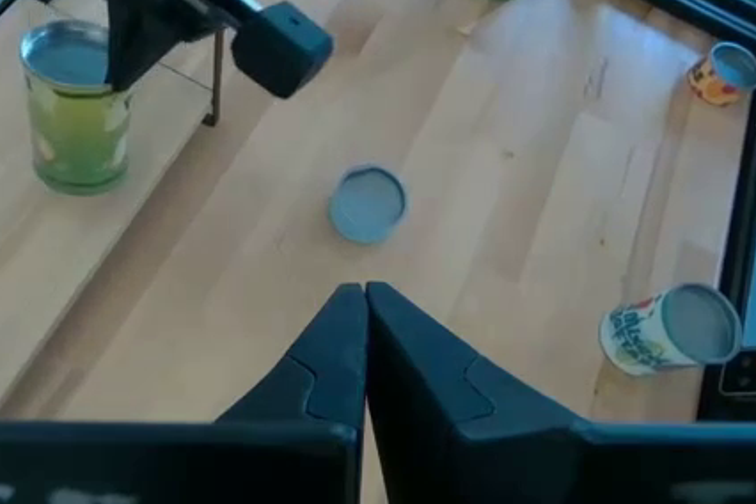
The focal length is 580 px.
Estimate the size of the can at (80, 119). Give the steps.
Actual size ≈ 12.9 cm
Edge pixels: (69, 19), (89, 194)
Size in pixels = √((89 - 69)² + (194 - 19)²) = 176 px
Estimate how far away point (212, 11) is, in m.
0.306
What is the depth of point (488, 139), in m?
0.587
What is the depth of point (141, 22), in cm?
32.0
